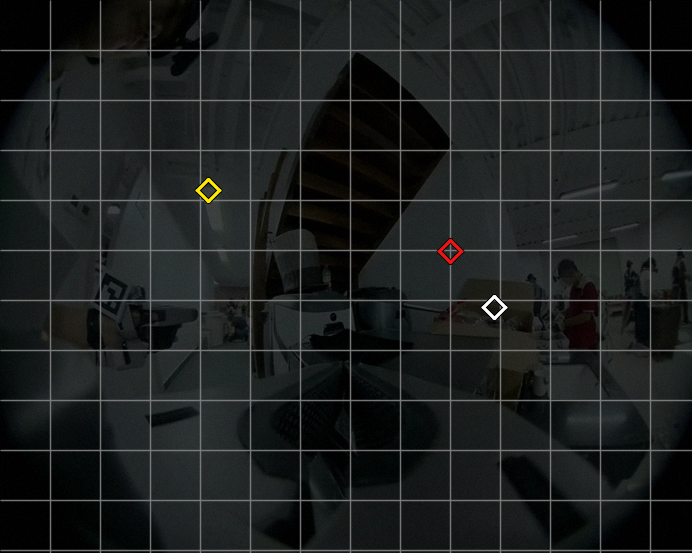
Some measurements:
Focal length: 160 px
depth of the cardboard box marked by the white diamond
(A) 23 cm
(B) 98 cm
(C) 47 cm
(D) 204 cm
B
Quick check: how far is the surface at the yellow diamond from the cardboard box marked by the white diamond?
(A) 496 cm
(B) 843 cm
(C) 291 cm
C
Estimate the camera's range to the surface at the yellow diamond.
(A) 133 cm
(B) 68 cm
A
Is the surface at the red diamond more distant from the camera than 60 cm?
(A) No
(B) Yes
B
